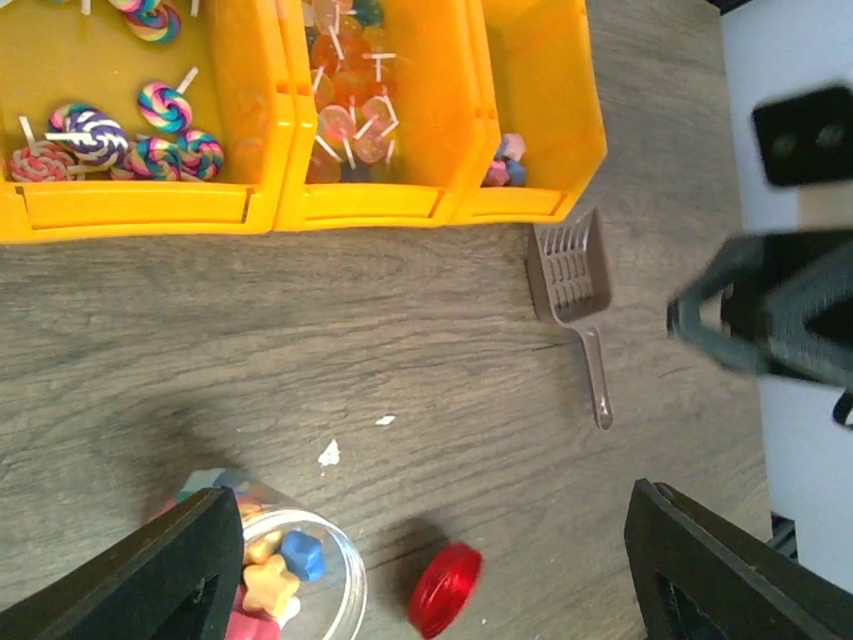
Question: How much must you move, and which ways, to put your fingers on the yellow bin at <60, 54>?
1. right by 182 mm, up by 85 mm, forward by 213 mm 2. left by 182 mm, up by 85 mm, forward by 213 mm 3. right by 182 mm, down by 85 mm, forward by 213 mm 4. left by 182 mm, down by 85 mm, forward by 213 mm
Answer: 2. left by 182 mm, up by 85 mm, forward by 213 mm

Question: How much must you move, and which ways, to put your fingers on the round red lid?
1. right by 10 mm, down by 223 mm, forward by 166 mm 2. right by 10 mm, up by 223 mm, forward by 166 mm
Answer: 1. right by 10 mm, down by 223 mm, forward by 166 mm

Question: Distance the end effector must still advance to draw even with the brown plastic scoop?
1. 245 mm 2. 377 mm
Answer: 2. 377 mm

Question: Would the gripper have to move left or right to meet the brown plastic scoop?
1. right 2. left
Answer: 1. right

